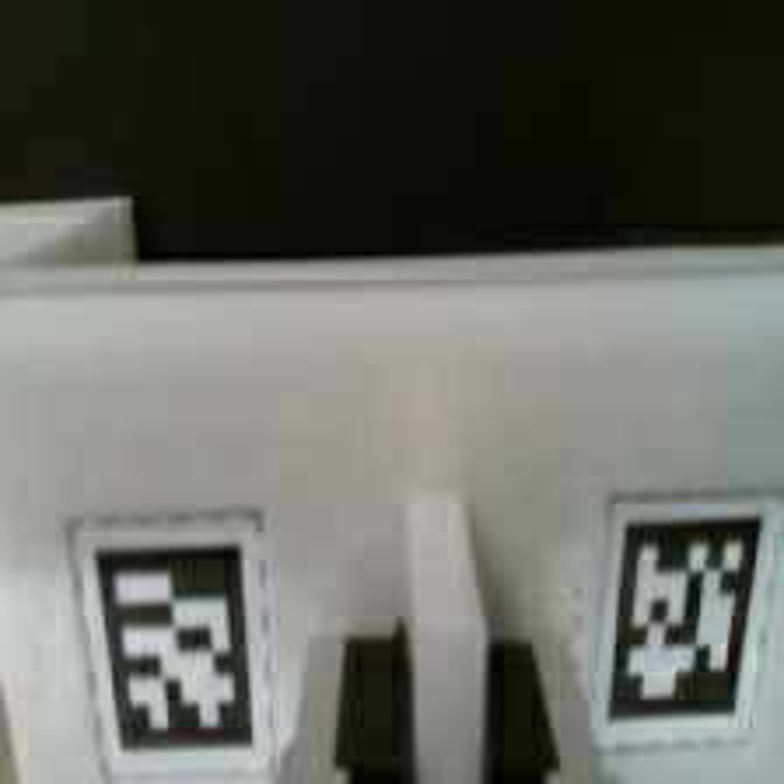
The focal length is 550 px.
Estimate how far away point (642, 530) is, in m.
0.11
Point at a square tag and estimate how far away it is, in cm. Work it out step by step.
Position in the image: (173, 607)
Edge pixels: (92, 651), (266, 640)
Size in pixels = sqrt((266 - 92)^2 + (651 - 640)^2) = 174 px
True size: about 3.5 cm
Depth = focal length * true size / size in pixels = 550 * 3.5 / 174 = 11.1 cm
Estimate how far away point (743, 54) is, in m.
0.13
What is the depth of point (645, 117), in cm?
13.0
